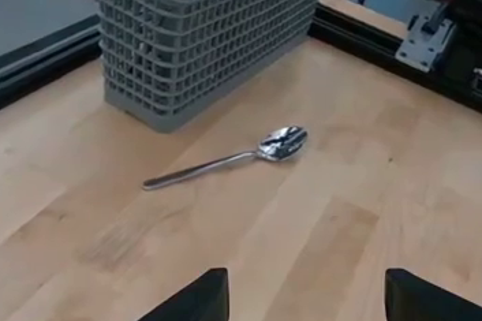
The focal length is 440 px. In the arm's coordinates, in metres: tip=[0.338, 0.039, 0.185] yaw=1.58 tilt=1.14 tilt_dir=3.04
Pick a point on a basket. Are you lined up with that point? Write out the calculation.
Basket: at (186, 63)
Spot straight below the gripper: below the picture
Error right in the picture ≈ -0.059 m
Error up in the picture ≈ 0.305 m
Picture right, in the arm's axes = (cos(yaw), sin(yaw)) = (cos(1.58), sin(1.58)) = (-0.009, 1.000)
Picture up, in the arm's axes = (-sin(yaw), cos(yaw)) = (-1.000, -0.009)
Move = error right × picture right + error up × picture up = -0.059 × (-0.009, 1.000) + 0.305 × (-1.000, -0.009) = (-0.304, -0.062) m
Goal = tip + move = (0.338, 0.039) + (-0.304, -0.062) = (0.034, -0.023) m
Length of the move = √((-0.304)² + (-0.062)²) = 0.310 m
Lined up (within 0.02 m)? 0.310 ≥ 0.02, so no
